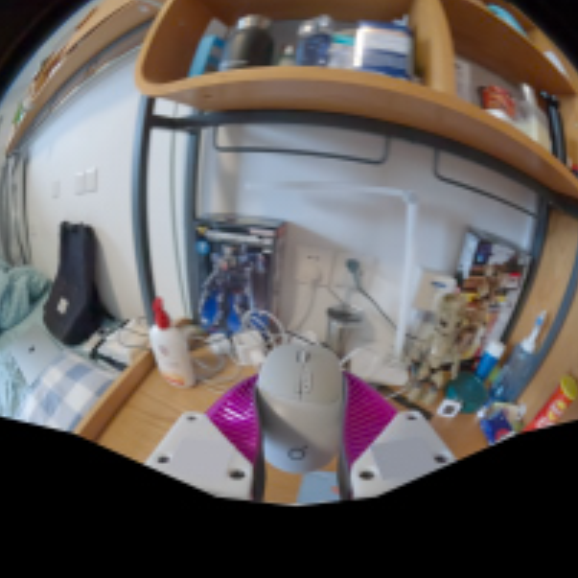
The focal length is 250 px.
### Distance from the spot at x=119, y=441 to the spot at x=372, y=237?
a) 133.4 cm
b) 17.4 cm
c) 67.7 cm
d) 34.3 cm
c

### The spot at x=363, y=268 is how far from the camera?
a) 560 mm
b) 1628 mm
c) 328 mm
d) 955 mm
a

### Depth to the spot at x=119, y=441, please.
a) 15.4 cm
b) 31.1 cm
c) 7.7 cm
b

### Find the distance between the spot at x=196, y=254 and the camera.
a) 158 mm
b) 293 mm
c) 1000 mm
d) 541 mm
d

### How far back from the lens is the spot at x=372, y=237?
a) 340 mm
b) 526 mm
b

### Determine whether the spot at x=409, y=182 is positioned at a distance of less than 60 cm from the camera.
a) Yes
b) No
a

